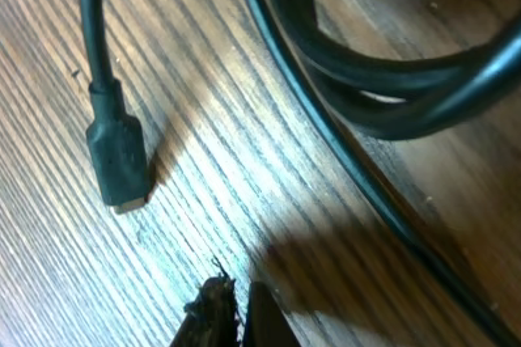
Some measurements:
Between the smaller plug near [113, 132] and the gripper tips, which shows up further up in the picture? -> the smaller plug near [113, 132]
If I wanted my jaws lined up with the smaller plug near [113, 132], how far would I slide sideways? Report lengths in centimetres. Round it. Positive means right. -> -3
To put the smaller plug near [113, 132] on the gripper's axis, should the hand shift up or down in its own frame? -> up
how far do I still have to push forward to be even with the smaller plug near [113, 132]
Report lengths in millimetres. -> 25
